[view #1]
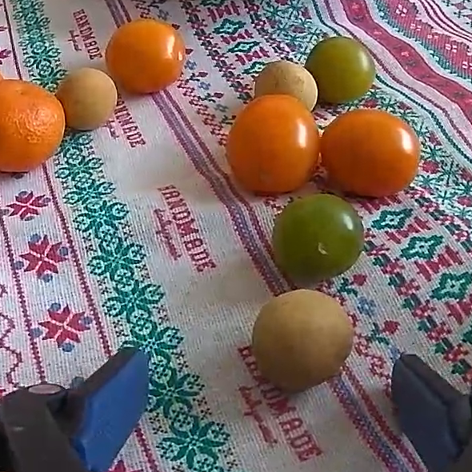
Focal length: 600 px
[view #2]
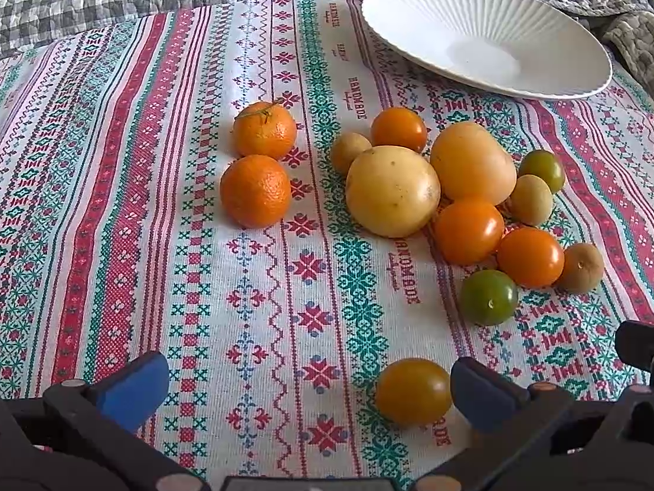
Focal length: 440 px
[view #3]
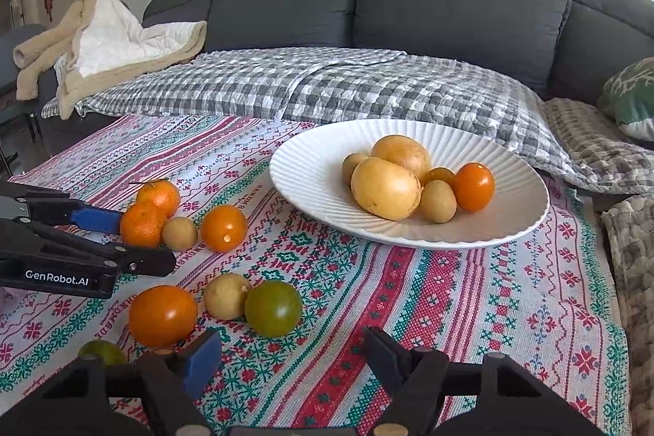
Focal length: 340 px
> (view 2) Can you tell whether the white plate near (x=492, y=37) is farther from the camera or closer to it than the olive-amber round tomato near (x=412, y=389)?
Farther
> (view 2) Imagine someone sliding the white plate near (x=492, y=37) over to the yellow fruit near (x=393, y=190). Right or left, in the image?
Left
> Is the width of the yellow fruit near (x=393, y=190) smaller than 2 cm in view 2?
No
